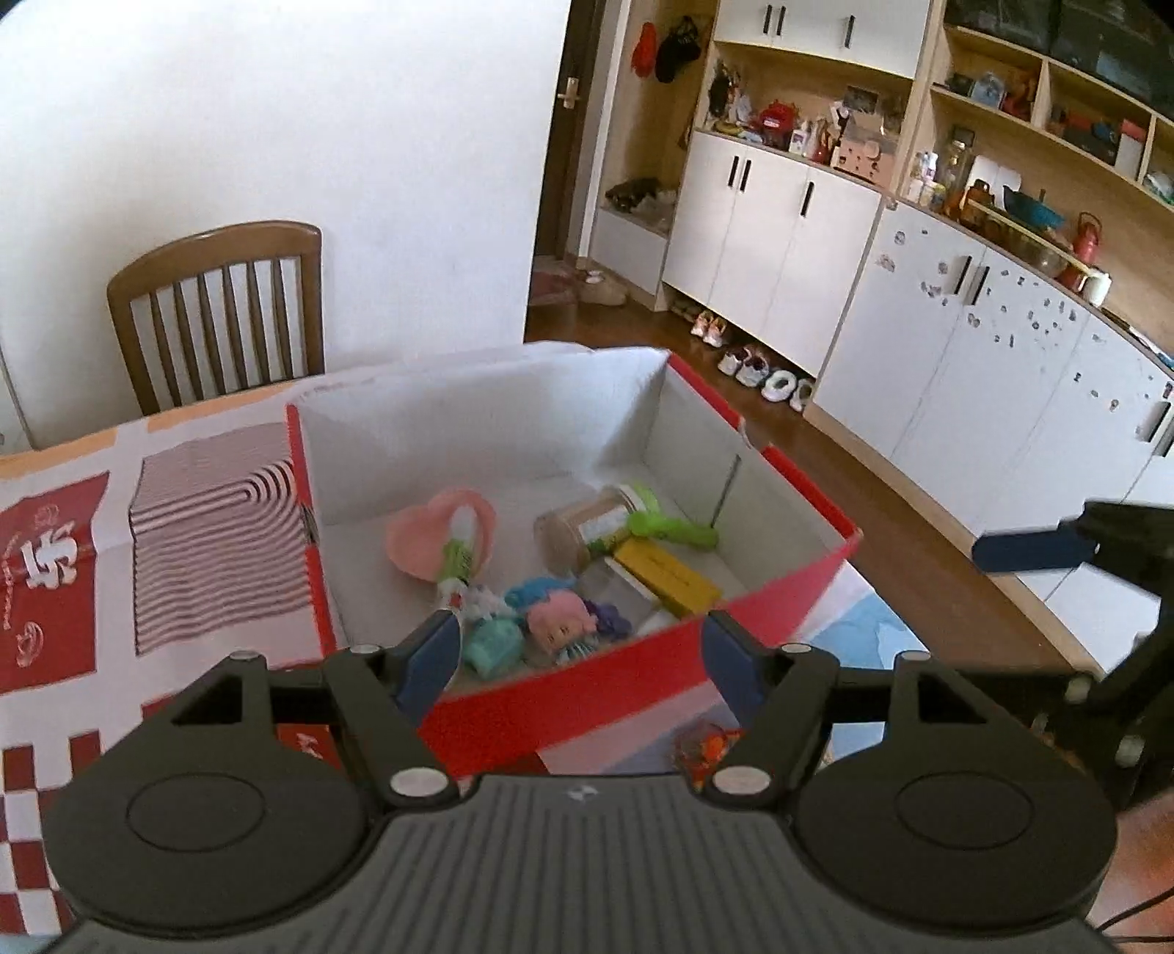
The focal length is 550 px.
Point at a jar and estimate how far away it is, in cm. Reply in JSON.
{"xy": [580, 531], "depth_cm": 34.1}
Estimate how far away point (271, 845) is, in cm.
4.3
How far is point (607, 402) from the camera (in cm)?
41.3
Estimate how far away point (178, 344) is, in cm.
85.4
